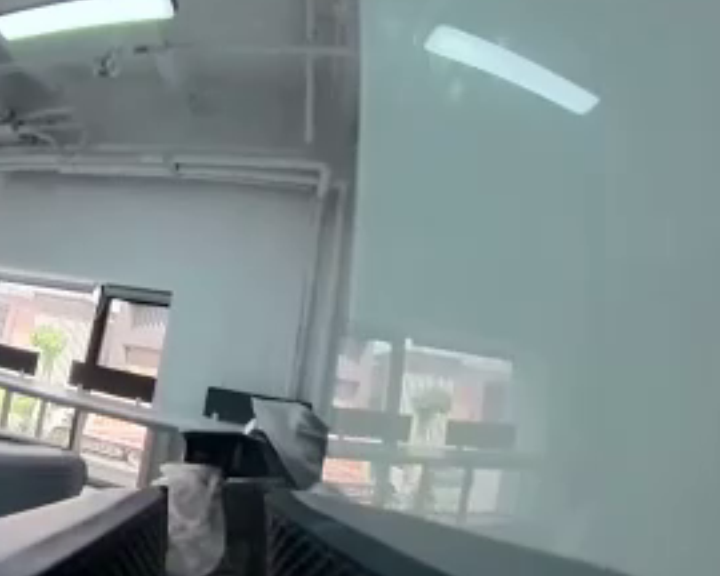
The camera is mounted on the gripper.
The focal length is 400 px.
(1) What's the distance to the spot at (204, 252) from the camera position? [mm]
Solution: 3240 millimetres
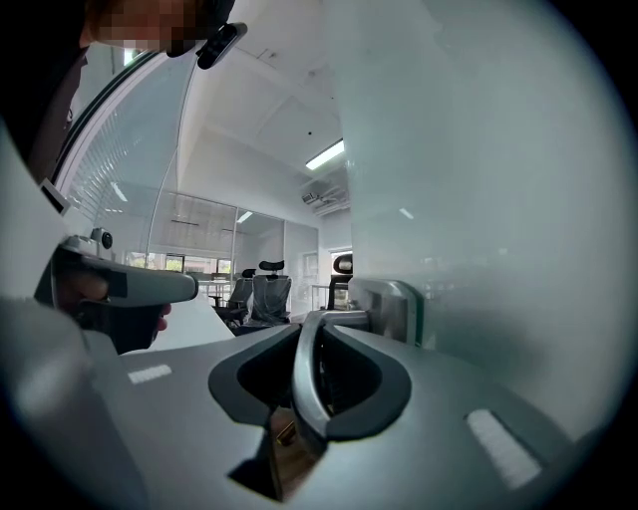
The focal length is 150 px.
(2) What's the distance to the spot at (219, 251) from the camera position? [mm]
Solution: 2691 millimetres
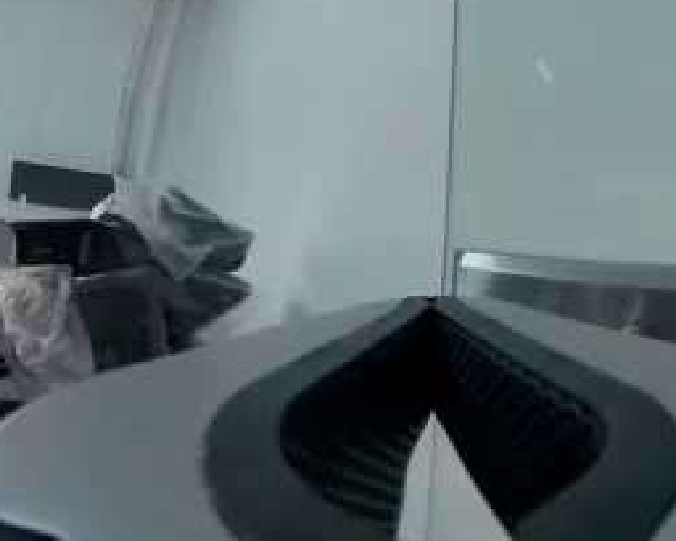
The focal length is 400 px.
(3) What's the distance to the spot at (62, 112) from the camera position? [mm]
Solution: 2370 millimetres
